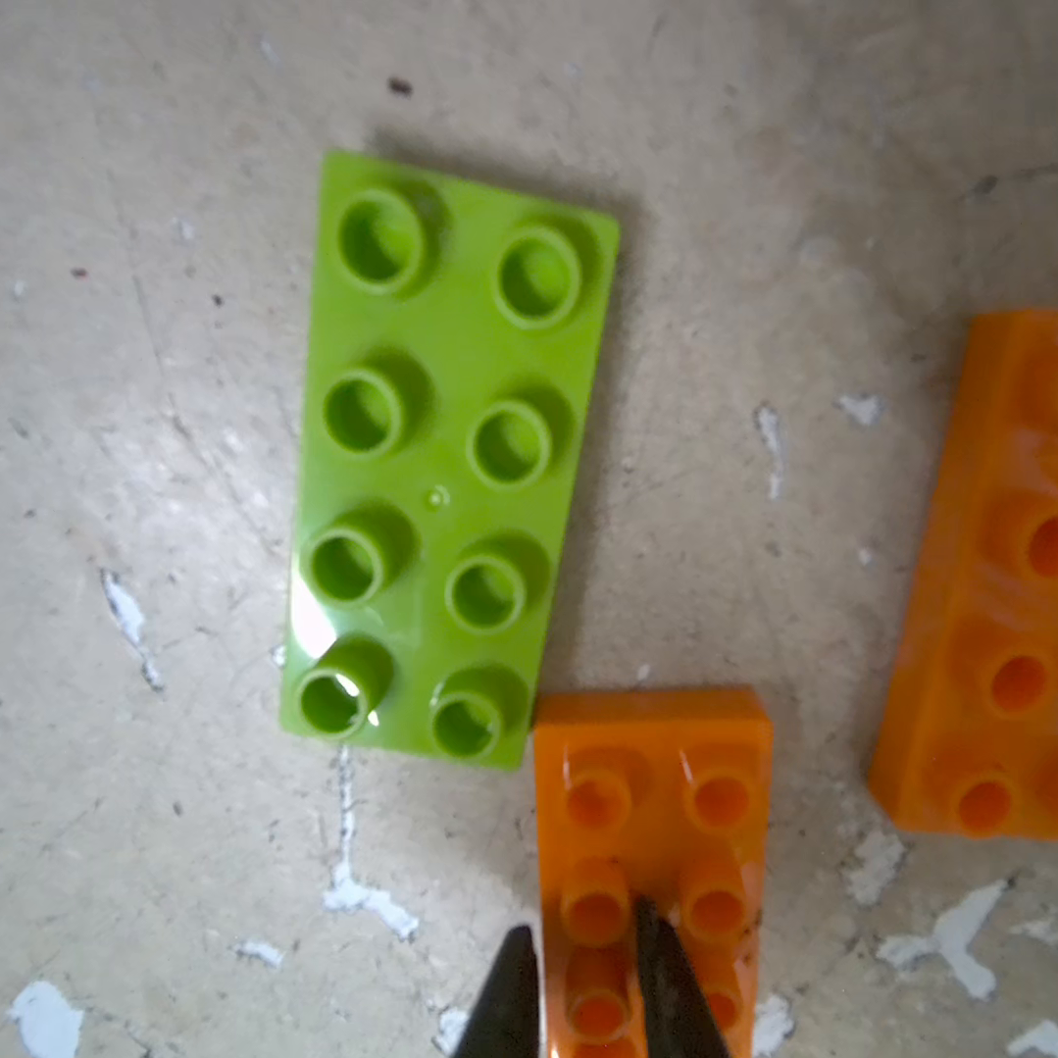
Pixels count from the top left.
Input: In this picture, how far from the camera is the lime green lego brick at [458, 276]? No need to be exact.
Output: Approx. 7cm
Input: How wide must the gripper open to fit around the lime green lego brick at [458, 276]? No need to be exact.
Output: Approx. 3cm
